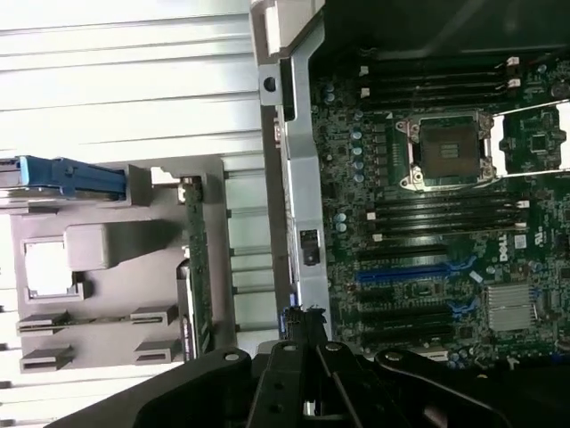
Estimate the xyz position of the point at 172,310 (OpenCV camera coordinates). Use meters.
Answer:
(-0.112, 0.092, 0.350)

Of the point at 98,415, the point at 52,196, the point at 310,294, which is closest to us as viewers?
the point at 98,415

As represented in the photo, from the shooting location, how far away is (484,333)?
35.0 cm

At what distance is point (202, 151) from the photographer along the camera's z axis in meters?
0.360

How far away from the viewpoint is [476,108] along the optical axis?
13.50 inches

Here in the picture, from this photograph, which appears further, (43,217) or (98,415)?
(43,217)

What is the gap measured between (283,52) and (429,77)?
8.09 inches

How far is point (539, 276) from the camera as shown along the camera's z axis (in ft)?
1.147

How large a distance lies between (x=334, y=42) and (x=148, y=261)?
27.2 cm

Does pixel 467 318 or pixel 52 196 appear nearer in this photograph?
pixel 52 196

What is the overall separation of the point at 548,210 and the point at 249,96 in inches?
12.68

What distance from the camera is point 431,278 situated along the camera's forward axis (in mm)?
349

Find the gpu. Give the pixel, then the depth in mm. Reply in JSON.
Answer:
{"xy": [197, 267], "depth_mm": 294}

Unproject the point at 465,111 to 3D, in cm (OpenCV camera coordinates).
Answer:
(17.9, -10.5, 34.4)

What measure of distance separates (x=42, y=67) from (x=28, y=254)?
0.628 ft

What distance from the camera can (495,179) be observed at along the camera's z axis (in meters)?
0.344

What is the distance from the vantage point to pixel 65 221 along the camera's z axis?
1.160 feet

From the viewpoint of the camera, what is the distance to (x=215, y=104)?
358 mm
